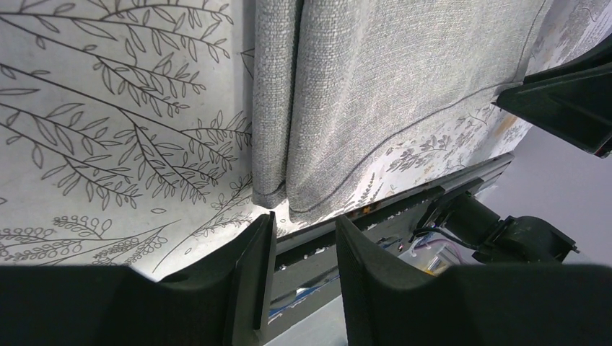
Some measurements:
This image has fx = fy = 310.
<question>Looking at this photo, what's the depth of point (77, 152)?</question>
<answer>~3.4 inches.</answer>
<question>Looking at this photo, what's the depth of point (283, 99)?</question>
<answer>~4.4 inches.</answer>
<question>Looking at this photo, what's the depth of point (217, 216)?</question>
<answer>~5.6 inches.</answer>
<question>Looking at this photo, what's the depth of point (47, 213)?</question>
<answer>~3.6 inches.</answer>
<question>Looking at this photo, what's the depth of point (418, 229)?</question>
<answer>~16.9 inches.</answer>
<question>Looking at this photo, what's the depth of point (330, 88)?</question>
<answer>~4.7 inches.</answer>
